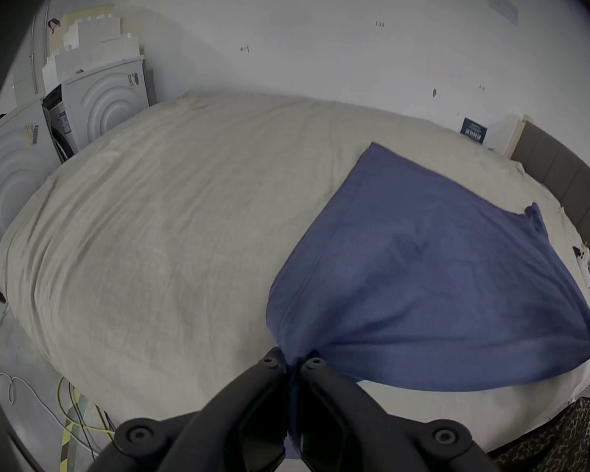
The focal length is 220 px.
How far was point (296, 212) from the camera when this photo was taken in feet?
0.844

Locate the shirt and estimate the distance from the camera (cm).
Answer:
(421,278), 19.5 cm

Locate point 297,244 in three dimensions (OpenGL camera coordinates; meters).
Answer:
(0.002, -0.008, -0.217)

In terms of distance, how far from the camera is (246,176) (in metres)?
0.308

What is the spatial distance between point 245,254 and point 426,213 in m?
0.247

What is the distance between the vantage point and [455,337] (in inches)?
5.92

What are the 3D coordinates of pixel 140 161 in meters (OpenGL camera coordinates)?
(-0.319, 0.164, -0.357)

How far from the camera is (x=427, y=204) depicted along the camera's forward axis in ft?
0.915

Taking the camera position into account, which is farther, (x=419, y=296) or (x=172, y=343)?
(x=419, y=296)

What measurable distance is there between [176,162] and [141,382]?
35.1 cm

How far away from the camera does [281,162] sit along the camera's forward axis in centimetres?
34.3

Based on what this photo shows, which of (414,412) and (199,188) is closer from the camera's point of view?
(414,412)

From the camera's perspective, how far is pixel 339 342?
144mm

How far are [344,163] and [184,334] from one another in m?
0.341

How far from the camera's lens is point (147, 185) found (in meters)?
0.293

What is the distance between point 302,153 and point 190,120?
0.407 metres

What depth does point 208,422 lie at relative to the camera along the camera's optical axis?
43 mm

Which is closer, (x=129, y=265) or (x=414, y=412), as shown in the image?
(x=414, y=412)
